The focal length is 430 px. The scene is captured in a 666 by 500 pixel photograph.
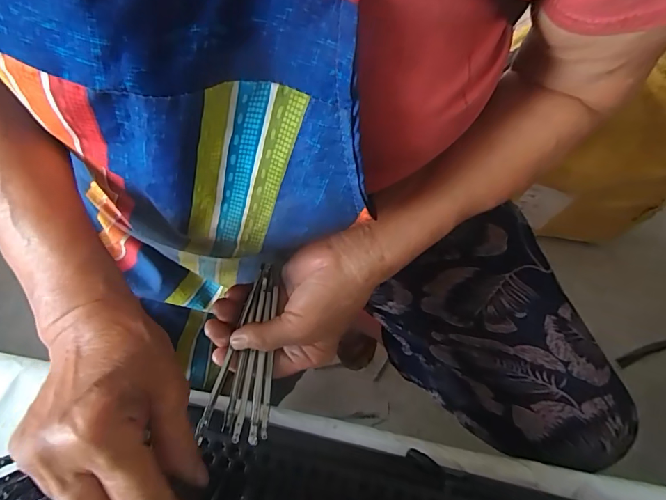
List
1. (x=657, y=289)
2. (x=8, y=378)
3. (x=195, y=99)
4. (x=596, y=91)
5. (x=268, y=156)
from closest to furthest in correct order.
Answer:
(x=195, y=99), (x=268, y=156), (x=596, y=91), (x=8, y=378), (x=657, y=289)

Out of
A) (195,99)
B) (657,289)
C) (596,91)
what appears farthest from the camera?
(657,289)

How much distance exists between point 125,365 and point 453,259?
0.300 m

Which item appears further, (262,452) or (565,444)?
(565,444)

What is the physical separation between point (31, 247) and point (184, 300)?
17.5cm

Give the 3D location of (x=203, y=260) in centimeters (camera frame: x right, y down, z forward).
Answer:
(-11.3, 1.0, 35.9)

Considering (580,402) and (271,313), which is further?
(580,402)

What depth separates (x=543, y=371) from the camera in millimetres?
397

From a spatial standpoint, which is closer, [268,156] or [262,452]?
[268,156]

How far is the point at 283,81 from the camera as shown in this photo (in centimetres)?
19.2

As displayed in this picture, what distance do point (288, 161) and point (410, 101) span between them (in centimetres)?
6.9

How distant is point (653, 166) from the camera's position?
0.828 m

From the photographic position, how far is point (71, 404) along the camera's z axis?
0.181m

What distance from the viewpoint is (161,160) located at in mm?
208

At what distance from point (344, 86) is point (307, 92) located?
0.018 meters

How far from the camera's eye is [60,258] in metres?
0.229

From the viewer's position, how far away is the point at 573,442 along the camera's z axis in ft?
1.318

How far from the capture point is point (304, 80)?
0.628 feet

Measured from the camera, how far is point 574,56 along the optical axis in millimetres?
253

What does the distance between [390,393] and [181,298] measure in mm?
638

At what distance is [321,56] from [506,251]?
0.294 metres

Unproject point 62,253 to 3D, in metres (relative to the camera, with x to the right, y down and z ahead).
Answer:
(-0.155, 0.002, 0.230)

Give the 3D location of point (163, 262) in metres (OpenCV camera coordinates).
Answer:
(-0.162, 0.012, 0.390)
